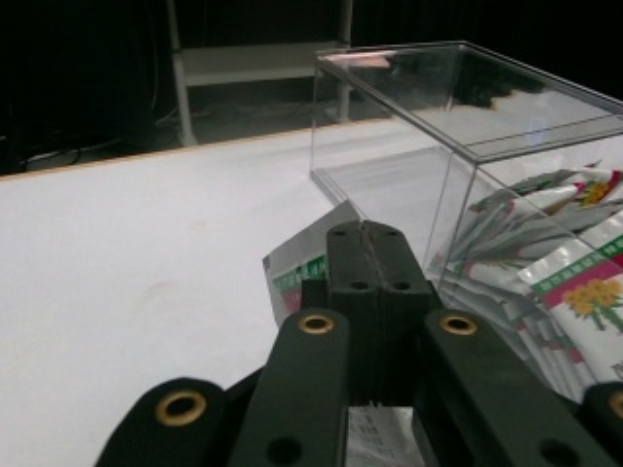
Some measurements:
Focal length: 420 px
Operator: the camera and the spot at pixel (45, 178) more than 500 mm apart? Yes or no?
Robot: No.
Operator: the camera and the spot at pixel (622, 380) more than 100 mm apart? Yes or no?
Robot: Yes.
Operator: the camera and the spot at pixel (425, 47) more than 800 mm apart? Yes or no?
Robot: No.
Operator: the camera and the spot at pixel (598, 322) more than 400 mm apart? Yes or no?
Robot: No.
Operator: the camera and the spot at pixel (468, 269) more than 100 mm apart? Yes or no?
Robot: Yes.
Operator: the camera and the spot at pixel (618, 123) more than 100 mm apart? Yes or no?
Robot: Yes.
Operator: Could you estimate how far the spot at pixel (403, 362) is from the camera?
Robot: That's 82 mm.
